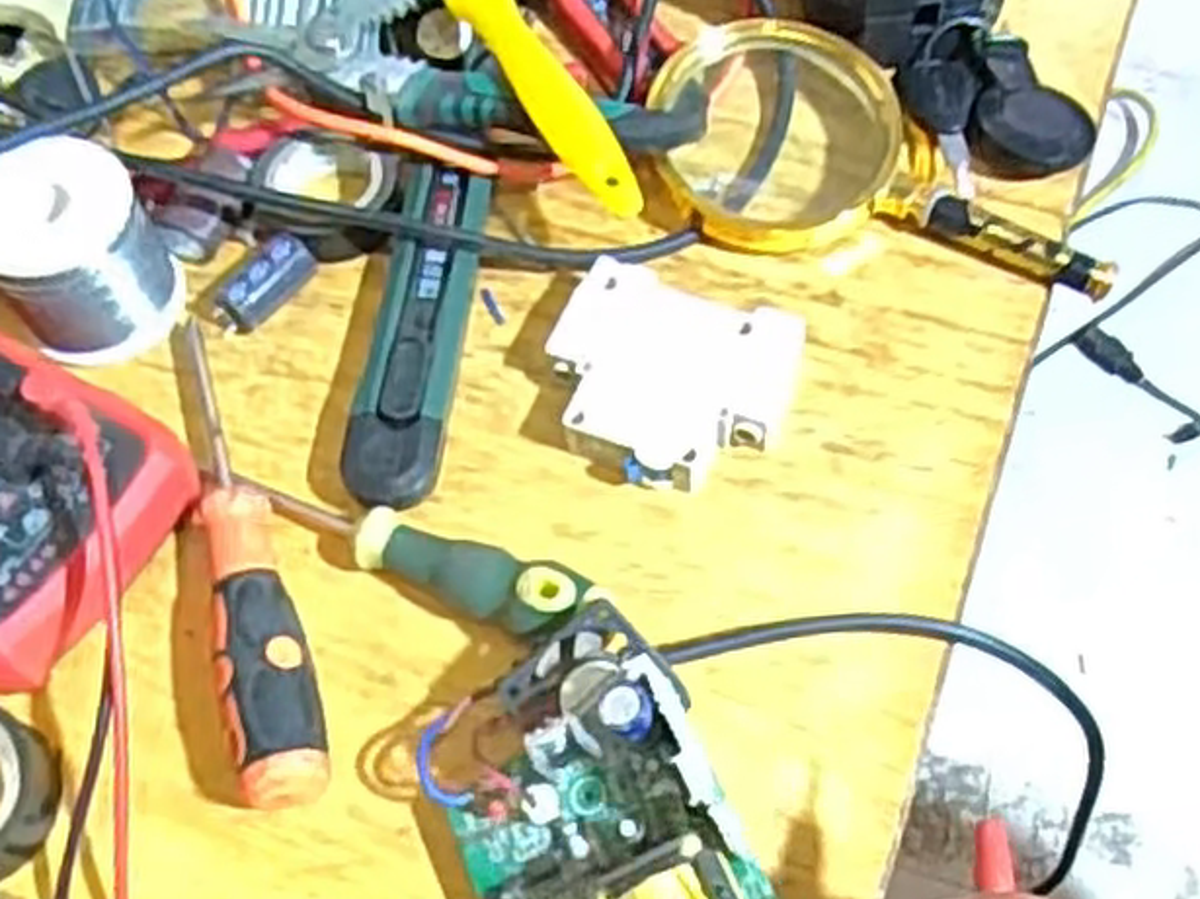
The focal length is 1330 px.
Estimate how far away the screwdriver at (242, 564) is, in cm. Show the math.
Edges: (196, 323), (292, 806)
Actual size across the line of sight ≈ 14.8 cm
Size in pixels = √((292 - 196)² + (806 - 323)²) = 492 px
Depth = focal length · actual size / size in pixels = 1330 · 14.8 / 492 = 40.0 cm
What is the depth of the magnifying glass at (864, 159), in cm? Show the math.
Edges: (679, 204), (1112, 265)
Actual size across the line of sight ≈ 15.2 cm
Size in pixels = √((1112 - 679)² + (265 - 204)²) = 437 px
Depth = focal length · actual size / size in pixels = 1330 · 15.2 / 437 = 46.3 cm
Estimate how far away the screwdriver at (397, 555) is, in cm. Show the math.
Edges: (235, 482), (600, 598)
Actual size across the line of sight ≈ 11.5 cm
Size in pixels = √((600 - 235)² + (598 - 482)²) = 383 px
Depth = focal length · actual size / size in pixels = 1330 · 11.5 / 383 = 39.9 cm
